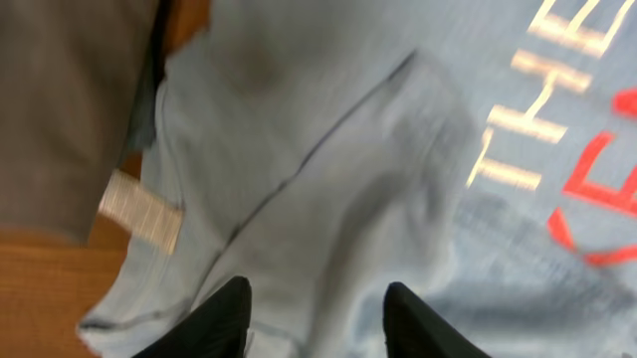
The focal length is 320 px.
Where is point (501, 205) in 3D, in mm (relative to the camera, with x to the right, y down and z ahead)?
(85, 12, 150)

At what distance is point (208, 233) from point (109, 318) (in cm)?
9.6

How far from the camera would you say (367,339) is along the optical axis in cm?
18.6

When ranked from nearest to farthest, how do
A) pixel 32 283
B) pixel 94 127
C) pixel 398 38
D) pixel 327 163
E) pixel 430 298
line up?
1. pixel 94 127
2. pixel 398 38
3. pixel 327 163
4. pixel 430 298
5. pixel 32 283

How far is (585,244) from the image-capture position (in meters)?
0.15

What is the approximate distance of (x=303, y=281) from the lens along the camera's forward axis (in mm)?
175

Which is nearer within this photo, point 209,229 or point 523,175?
point 523,175

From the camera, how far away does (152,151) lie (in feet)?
0.51

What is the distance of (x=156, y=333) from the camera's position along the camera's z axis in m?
0.20

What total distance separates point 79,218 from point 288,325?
121 millimetres

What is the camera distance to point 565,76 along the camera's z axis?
0.422ft

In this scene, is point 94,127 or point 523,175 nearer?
point 94,127

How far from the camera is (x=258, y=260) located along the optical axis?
0.566 ft

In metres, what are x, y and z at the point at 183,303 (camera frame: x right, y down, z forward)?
(-0.080, 0.073, 0.188)

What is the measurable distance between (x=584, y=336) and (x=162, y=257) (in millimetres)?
233

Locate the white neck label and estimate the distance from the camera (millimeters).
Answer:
[142, 211], 167 millimeters

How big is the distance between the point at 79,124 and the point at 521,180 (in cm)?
17.6

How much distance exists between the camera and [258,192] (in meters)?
0.16
